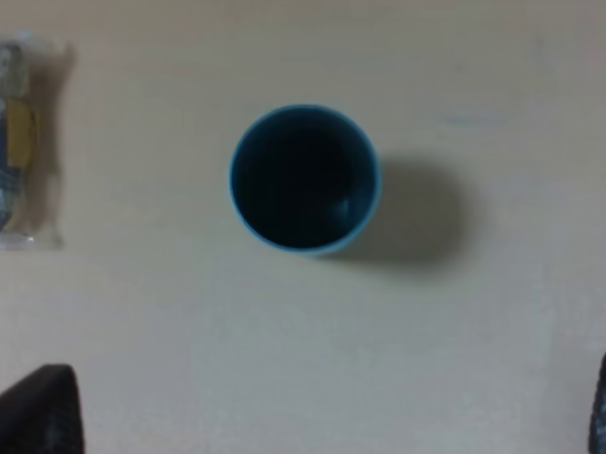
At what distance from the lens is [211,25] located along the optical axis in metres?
0.427

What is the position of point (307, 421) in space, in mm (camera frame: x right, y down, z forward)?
(3, 117, 403)

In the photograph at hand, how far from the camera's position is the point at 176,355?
0.410 metres

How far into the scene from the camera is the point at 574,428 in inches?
15.60

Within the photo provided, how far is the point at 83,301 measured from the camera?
415 mm

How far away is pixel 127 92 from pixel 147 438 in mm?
213

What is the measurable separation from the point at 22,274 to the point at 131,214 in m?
0.075

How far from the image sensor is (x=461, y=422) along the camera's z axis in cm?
39.9

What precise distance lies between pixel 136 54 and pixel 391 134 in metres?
0.167

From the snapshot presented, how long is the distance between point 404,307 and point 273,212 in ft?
0.326

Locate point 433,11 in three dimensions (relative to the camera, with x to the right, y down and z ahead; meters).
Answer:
(0.081, -0.135, 0.423)

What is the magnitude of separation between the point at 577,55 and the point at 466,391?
0.714 feet

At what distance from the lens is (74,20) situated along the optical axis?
0.431m

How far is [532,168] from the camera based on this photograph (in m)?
0.411

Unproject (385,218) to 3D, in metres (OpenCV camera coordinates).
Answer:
(0.051, -0.005, 0.412)

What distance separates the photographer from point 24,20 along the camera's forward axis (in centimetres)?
43.2

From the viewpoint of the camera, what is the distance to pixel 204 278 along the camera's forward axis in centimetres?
41.3

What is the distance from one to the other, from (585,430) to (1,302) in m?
0.358
